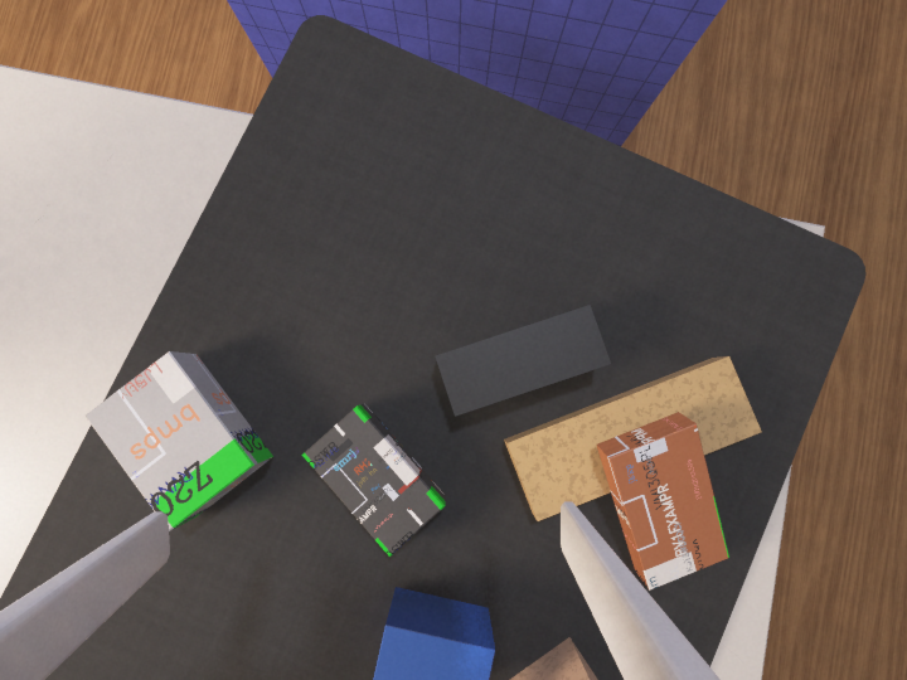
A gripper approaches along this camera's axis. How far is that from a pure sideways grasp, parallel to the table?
85 degrees
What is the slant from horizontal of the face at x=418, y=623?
90 degrees
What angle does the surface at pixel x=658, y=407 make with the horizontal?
0 degrees
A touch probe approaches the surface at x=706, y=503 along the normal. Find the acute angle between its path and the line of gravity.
19 degrees
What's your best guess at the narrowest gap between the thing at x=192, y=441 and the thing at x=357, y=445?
0.02 metres
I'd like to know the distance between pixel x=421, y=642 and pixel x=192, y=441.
0.15 metres
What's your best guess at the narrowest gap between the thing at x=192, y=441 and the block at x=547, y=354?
0.10 metres
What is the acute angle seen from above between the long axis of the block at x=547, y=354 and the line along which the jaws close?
17 degrees
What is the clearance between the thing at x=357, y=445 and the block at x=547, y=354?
0.03 metres
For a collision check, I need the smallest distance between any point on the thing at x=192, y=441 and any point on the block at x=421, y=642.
0.10 metres
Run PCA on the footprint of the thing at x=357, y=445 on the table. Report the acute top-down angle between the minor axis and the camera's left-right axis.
46 degrees
